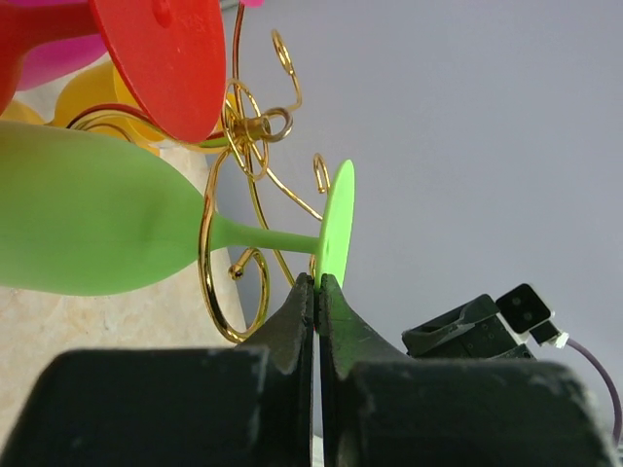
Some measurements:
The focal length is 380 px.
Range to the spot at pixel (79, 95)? The spot at pixel (79, 95) sits about 0.351 m away.
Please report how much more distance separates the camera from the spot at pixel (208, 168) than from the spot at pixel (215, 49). Something like 0.660 m.
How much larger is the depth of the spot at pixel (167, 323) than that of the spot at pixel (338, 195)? 0.450 m behind.
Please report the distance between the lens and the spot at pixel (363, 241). It's about 0.805 m away.
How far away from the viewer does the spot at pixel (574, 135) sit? It's 0.667 m away.
